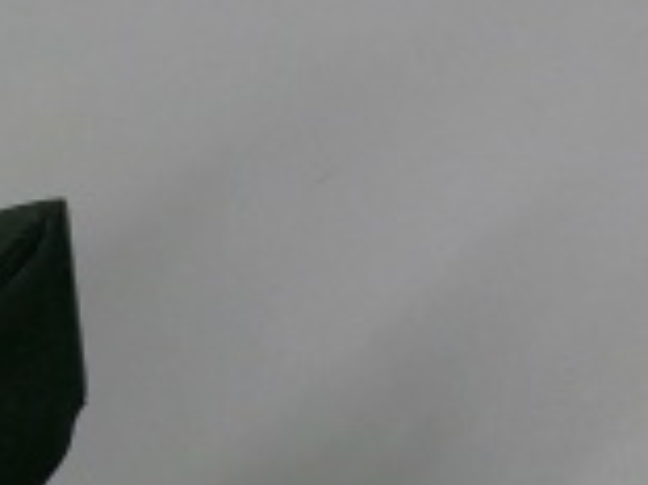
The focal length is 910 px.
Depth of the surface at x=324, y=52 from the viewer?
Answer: Depth: 217mm.
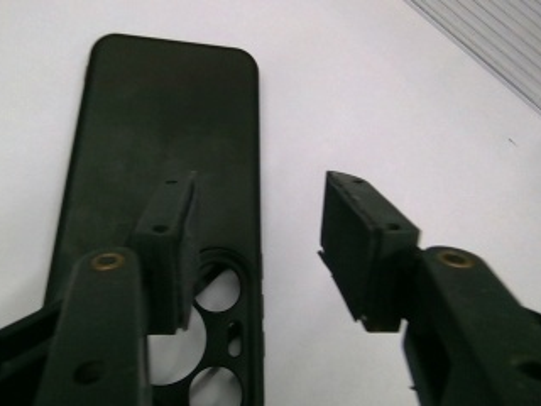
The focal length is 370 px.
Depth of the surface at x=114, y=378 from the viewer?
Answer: Depth: 47mm.
